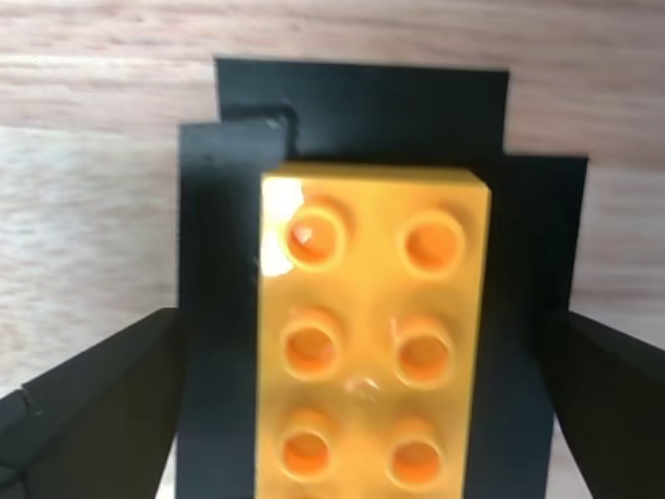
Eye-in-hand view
Can you tell how far pixel <228, 170> is from the camera? Round it.
roughly 4 in
In this picture, how far from the camera is pixel <280, 251>? Round it.
roughly 4 in
Pixel <164, 205> is how far from the camera? Round it.
roughly 5 in
Does pixel <541, 490> or pixel <447, 386> sit farther from the camera?
pixel <541, 490>
Pixel <339, 493> — depth? Round it.
roughly 4 in
How much distance separates the camera from pixel <538, 144>? Round it.
roughly 4 in
